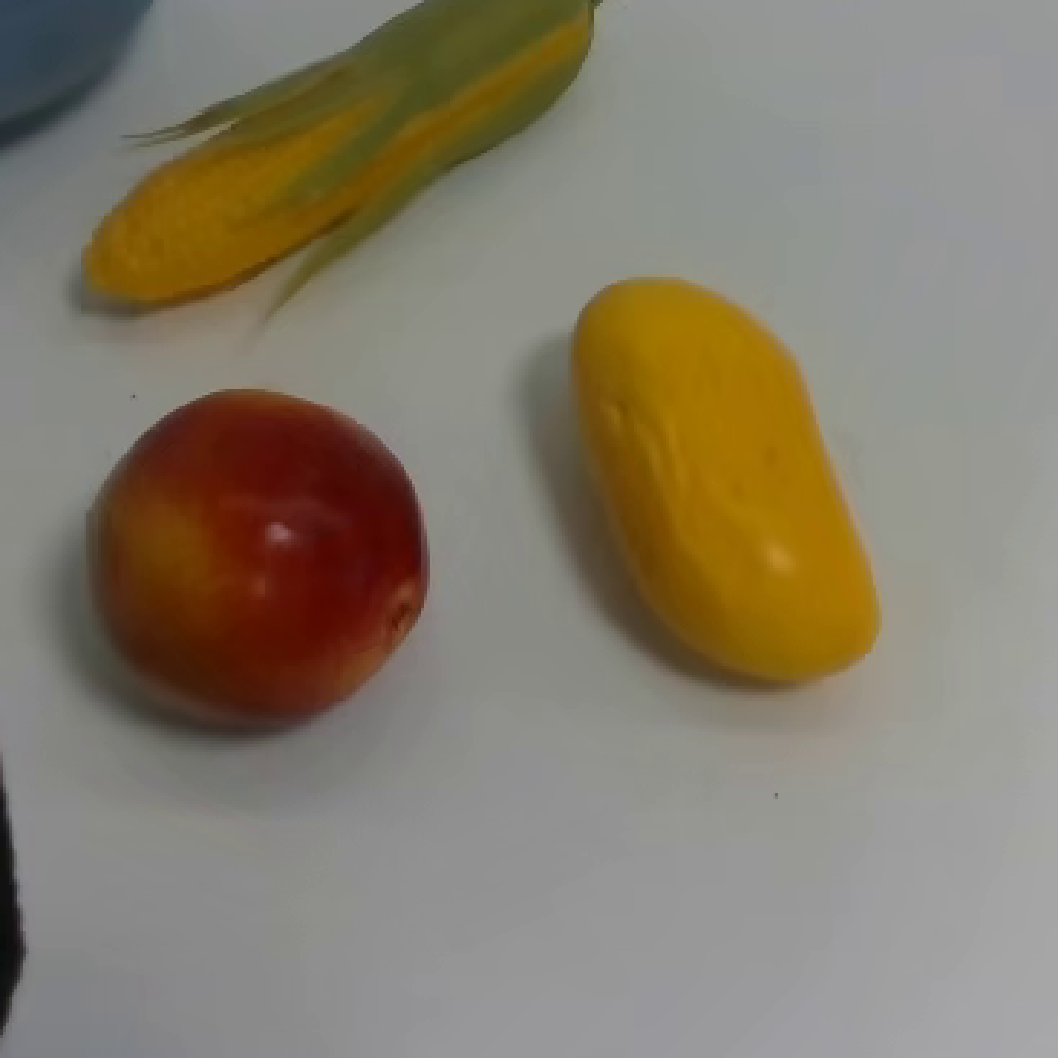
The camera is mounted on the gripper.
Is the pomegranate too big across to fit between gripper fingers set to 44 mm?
Yes

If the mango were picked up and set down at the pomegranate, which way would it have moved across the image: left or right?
left

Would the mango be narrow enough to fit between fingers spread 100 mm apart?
Yes

